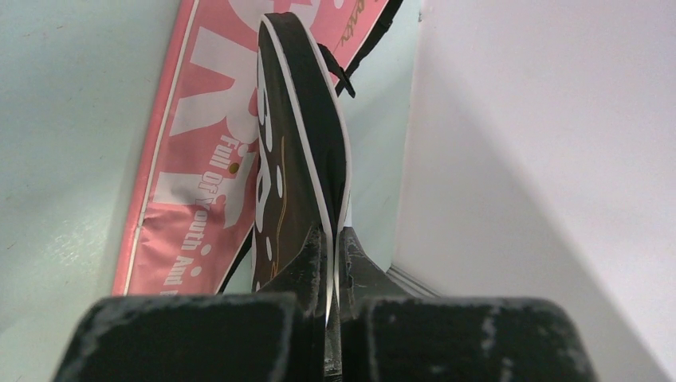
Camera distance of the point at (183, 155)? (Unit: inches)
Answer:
11.1 inches.
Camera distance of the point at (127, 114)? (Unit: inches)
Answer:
9.9 inches.
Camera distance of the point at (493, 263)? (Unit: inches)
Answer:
32.4 inches.
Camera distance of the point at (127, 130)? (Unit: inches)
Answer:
10.1 inches.
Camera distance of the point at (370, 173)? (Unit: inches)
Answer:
25.9 inches.
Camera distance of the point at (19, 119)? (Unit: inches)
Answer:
8.0 inches.
